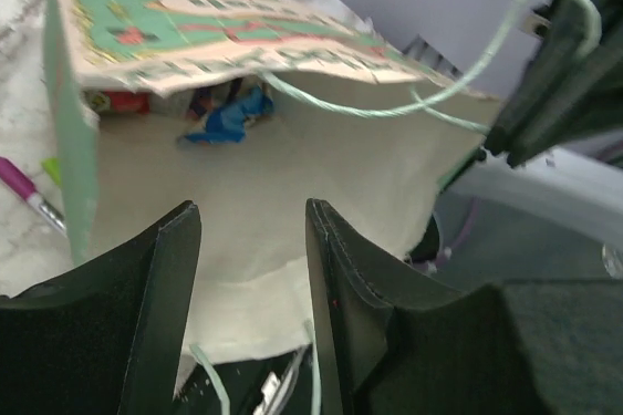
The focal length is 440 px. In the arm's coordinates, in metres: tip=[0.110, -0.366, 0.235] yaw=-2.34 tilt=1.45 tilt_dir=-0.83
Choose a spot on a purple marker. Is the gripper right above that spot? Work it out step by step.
Purple marker: at (1, 166)
Spot straight below the gripper: (139, 324)
Offset right in the picture ≈ -0.117 m
Offset up in the picture ≈ 0.101 m
Picture right, in the arm's axes = (cos(yaw), sin(yaw)) = (cos(-2.34), sin(-2.34)) = (-0.696, -0.718)
Picture up, in the arm's axes = (-sin(yaw), cos(yaw)) = (0.718, -0.696)
Move = offset right * picture right + offset up * picture up = -0.117 * (-0.696, -0.718) + 0.101 * (0.718, -0.696) = (0.154, 0.014) m
New position = tip + move = (0.110, -0.366) + (0.154, 0.014) = (0.264, -0.352) m
Length of the move = sqrt(0.154^2 + 0.014^2) = 0.155 m
Lined up (within 0.02 m)? 0.155 >= 0.02, so no
